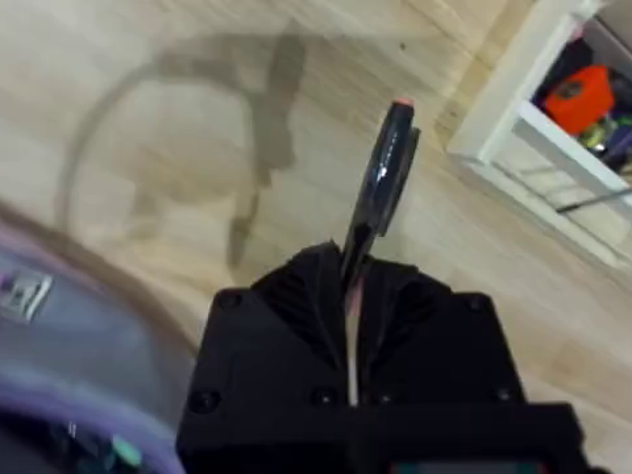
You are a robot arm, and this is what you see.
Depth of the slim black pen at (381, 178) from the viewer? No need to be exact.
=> 0.19 m
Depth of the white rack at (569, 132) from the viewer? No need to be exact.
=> 0.28 m
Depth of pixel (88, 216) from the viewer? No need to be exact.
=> 0.27 m
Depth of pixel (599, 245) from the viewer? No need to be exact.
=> 0.35 m
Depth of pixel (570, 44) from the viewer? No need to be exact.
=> 0.27 m
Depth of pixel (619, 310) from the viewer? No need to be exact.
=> 0.38 m
